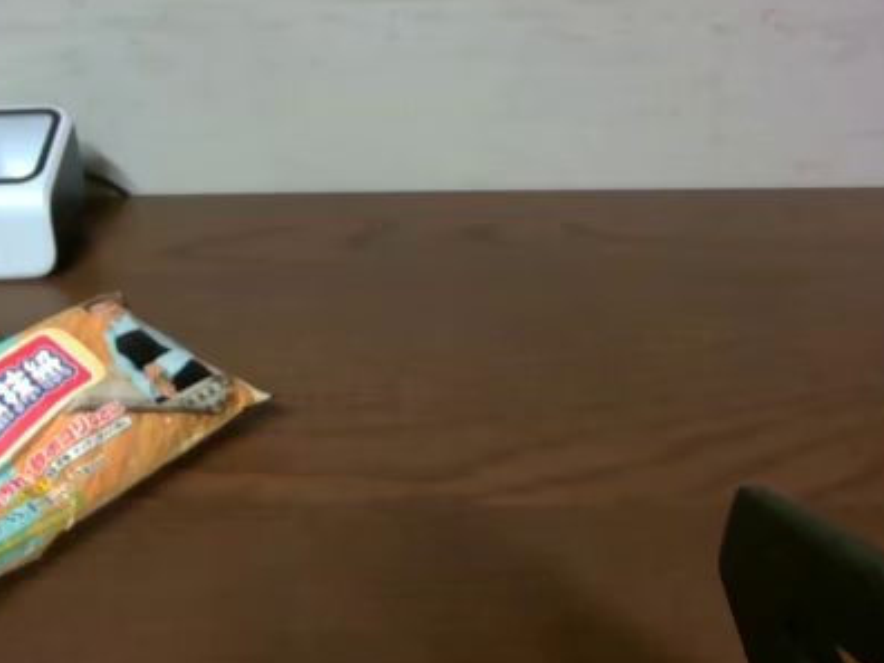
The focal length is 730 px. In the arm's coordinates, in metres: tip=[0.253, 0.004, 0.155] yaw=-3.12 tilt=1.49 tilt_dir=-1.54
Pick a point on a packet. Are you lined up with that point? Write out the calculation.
Packet: at (30, 434)
Going straight down, the gripper lands: below the picture
Error right in the picture ≈ -0.133 m
Error up in the picture ≈ 0.166 m
Picture right, in the arm's axes = (cos(yaw), sin(yaw)) = (cos(-3.12), sin(-3.12)) = (-1.000, -0.022)
Picture up, in the arm's axes = (-sin(yaw), cos(yaw)) = (0.022, -1.000)
Move = error right · picture right + error up · picture up = -0.133 · (-1.000, -0.022) + 0.166 · (0.022, -1.000) = (0.137, -0.163) m
Goal = tip + move = (0.253, 0.004) + (0.137, -0.163) = (0.390, -0.159) m
Distance to move = √(0.137² + (-0.163)²) = 0.213 m
Lined up (within 0.02 m)? 0.213 ≥ 0.02, so no
